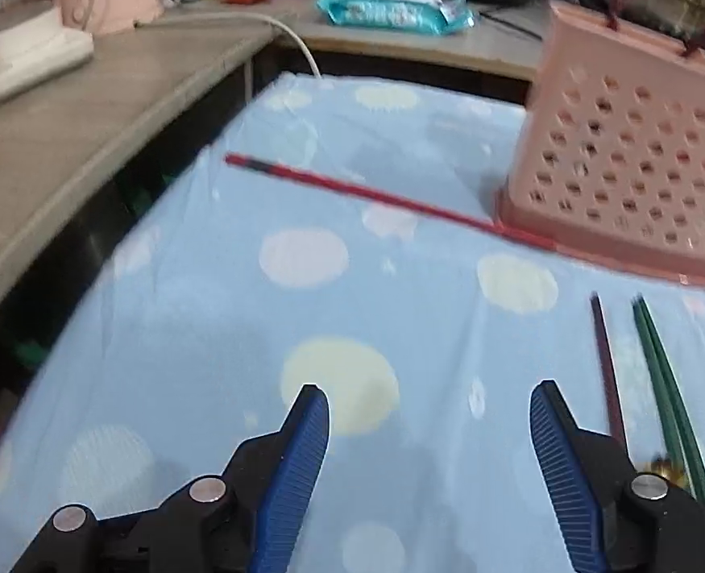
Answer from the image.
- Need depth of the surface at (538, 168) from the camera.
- 272 mm from the camera.
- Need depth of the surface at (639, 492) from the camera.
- 67 mm from the camera.
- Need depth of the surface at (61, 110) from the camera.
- 330 mm from the camera.
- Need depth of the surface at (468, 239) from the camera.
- 297 mm from the camera.
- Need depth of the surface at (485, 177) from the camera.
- 351 mm from the camera.
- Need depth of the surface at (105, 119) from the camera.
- 316 mm from the camera.
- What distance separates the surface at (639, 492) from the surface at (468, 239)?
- ~240 mm
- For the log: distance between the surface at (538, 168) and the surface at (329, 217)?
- It comes to 130 mm.
